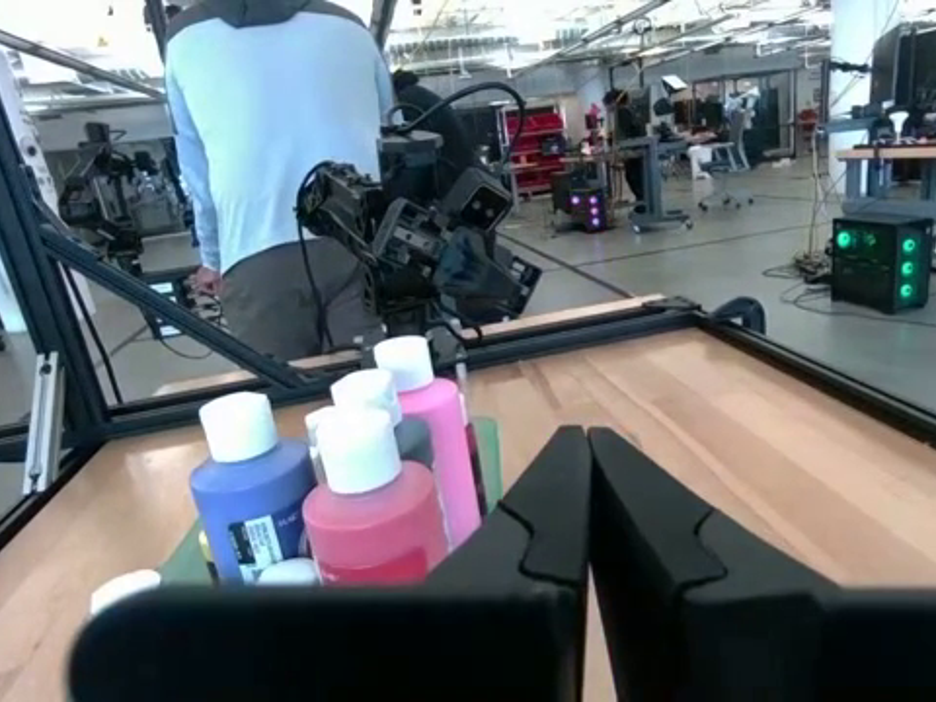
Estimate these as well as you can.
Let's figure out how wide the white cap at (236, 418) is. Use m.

Around 0.027 m

